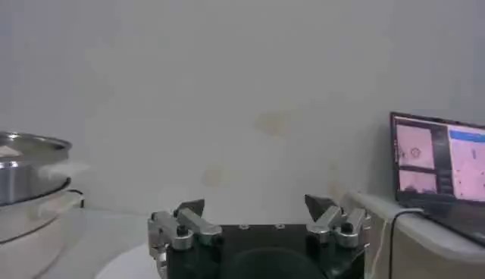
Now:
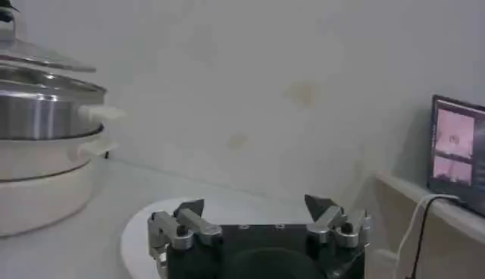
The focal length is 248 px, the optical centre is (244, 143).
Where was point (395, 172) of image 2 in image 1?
[365, 189]
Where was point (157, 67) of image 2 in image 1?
[126, 113]
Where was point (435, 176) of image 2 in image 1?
[402, 189]
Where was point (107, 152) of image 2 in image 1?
[83, 201]
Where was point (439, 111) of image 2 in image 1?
[398, 126]
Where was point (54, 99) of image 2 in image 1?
[14, 165]
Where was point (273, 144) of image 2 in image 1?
[246, 175]
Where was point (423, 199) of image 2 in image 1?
[390, 215]
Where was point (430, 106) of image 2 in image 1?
[389, 123]
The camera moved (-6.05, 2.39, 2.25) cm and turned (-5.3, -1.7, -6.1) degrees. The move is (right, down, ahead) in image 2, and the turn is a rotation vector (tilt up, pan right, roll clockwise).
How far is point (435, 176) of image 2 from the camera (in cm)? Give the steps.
Same point in image 1: (402, 189)
Lens distortion: small
Without the rotation = (402, 189) rotated by (5.3, 1.7, 6.1) degrees = (405, 183)
Shift in x = 405 - 435 = -30 px
Pixels from centre = 405 - 244 = 161 px
Depth = (focal length * move right - pixels from centre * move ahead) / shift = (248 * (-6.05) - 161 * 2.25) / (-30) = (-1500.4 - 362.25) / (-30) = -1862.65 / (-30) = 62.1 cm
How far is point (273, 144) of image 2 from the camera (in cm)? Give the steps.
Same point in image 1: (246, 175)
Lens distortion: small
Without the rotation = (246, 175) rotated by (5.3, 1.7, 6.1) degrees = (251, 152)
Shift in x = 251 - 273 = -22 px
Pixels from centre = 251 - 244 = 7 px
Depth = (focal length * move right - pixels from centre * move ahead) / shift = (248 * (-6.05) - 7 * 2.25) / (-22) = (-1500.4 - 15.75) / (-22) = -1516.15 / (-22) = 68.9 cm
